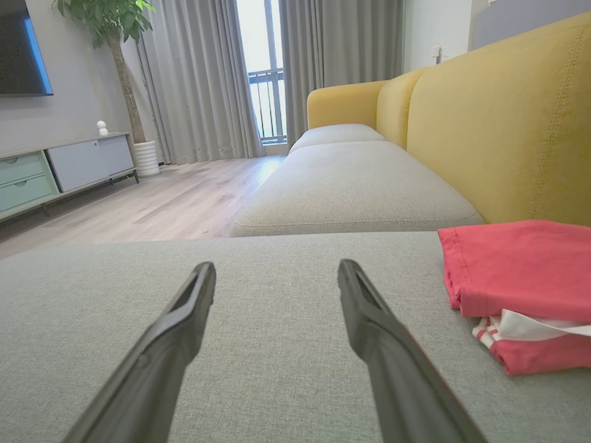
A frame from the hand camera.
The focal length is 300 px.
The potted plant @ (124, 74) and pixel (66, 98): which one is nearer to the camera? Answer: Pixel (66, 98).
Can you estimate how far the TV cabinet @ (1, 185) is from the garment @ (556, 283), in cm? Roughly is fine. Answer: 246 cm.
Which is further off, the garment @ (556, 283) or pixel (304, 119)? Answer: Pixel (304, 119).
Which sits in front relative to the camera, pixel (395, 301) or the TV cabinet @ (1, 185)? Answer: Pixel (395, 301).
